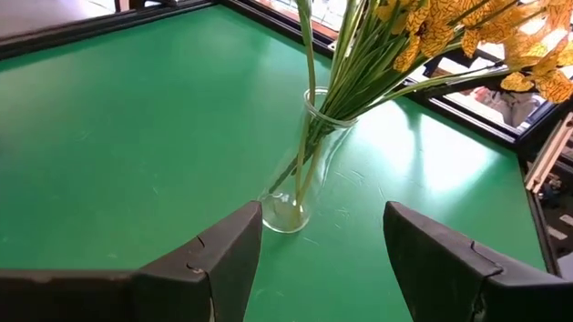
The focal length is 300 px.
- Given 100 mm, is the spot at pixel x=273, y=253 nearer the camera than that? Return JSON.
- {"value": false}
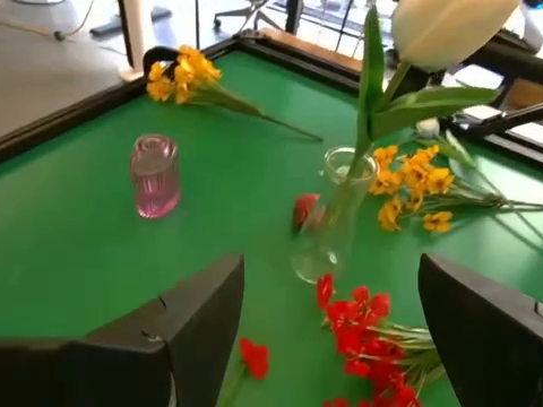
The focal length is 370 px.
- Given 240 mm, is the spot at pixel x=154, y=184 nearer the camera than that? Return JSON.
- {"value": false}
